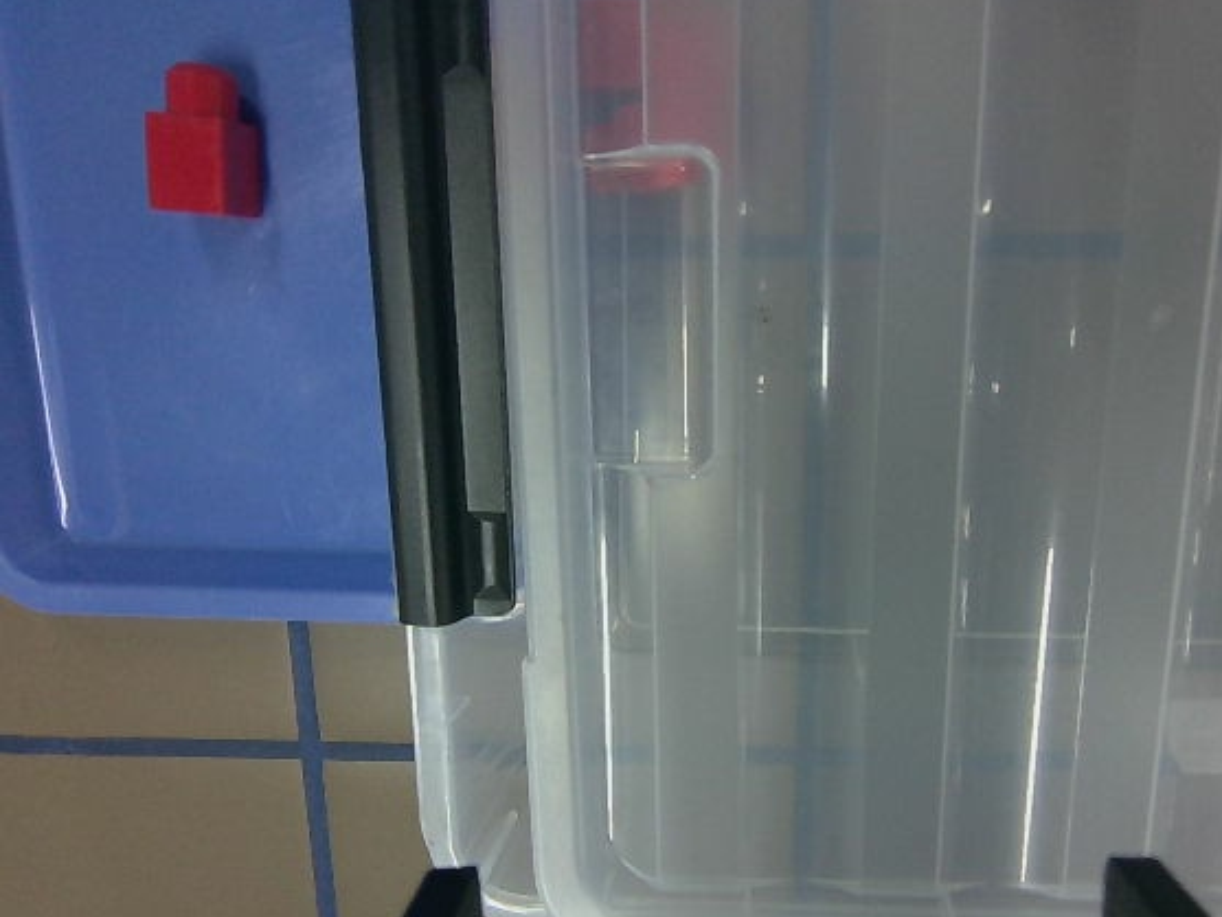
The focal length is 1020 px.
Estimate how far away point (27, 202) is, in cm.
43.4
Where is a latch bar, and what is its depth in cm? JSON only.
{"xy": [431, 317], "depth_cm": 26.8}
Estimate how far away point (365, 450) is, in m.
0.455
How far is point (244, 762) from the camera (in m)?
0.500
